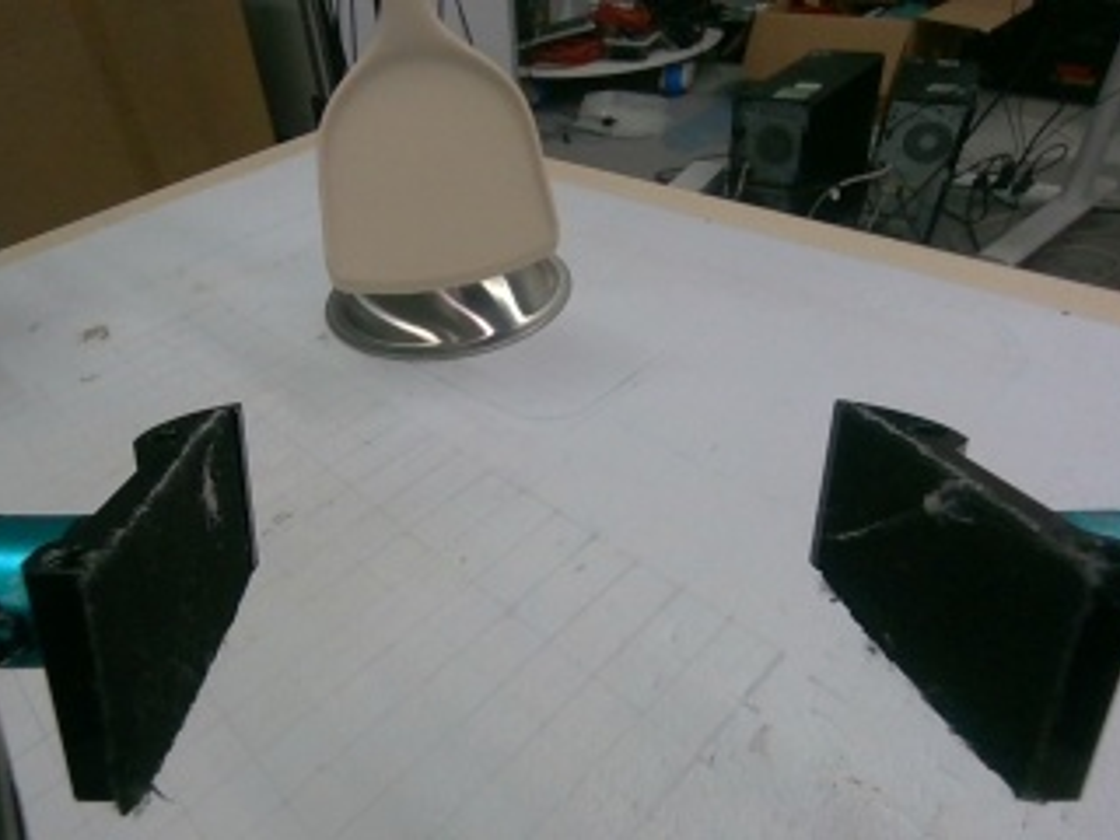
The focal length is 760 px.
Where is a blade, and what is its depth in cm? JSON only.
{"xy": [432, 166], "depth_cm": 38.2}
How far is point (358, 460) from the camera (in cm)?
34.8
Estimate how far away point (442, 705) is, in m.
0.25
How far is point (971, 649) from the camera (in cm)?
7.2
